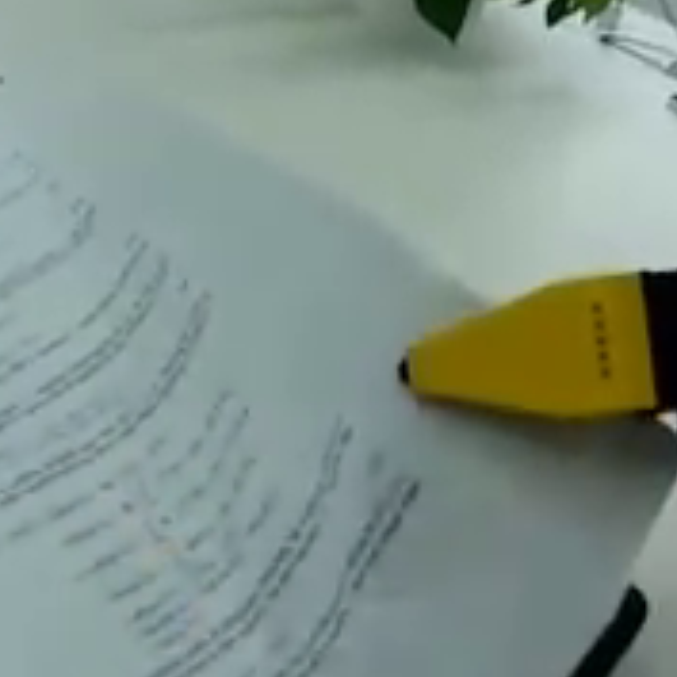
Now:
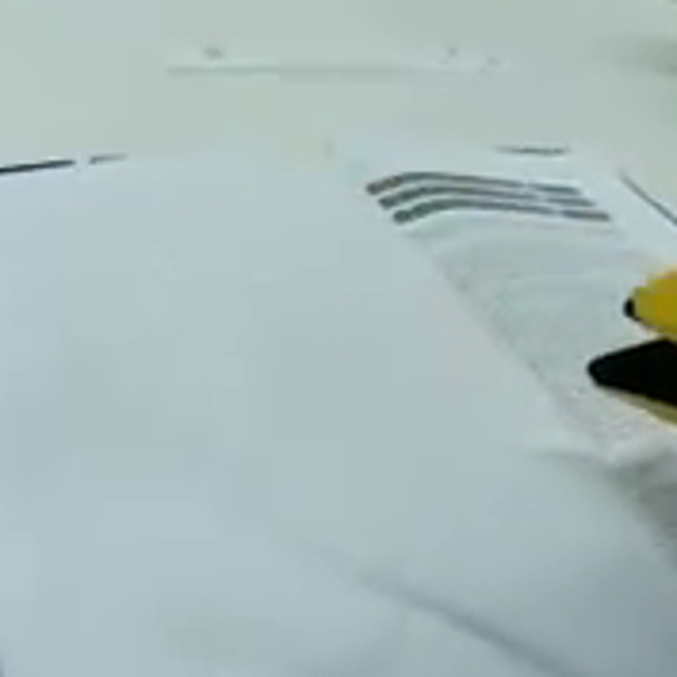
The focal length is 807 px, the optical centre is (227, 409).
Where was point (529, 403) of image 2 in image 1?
out of view
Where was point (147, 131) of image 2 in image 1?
out of view
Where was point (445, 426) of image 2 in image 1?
out of view
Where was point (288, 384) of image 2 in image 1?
out of view
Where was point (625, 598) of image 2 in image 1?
out of view
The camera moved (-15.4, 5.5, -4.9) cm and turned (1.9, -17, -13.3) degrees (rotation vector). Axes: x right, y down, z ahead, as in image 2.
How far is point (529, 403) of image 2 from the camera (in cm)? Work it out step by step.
Same point in image 1: out of view, so can't triangulate
Depth by eye ~ 24.1 cm
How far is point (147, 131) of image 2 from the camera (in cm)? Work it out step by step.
Same point in image 1: out of view, so can't triangulate
Depth by eye ~ 37.6 cm
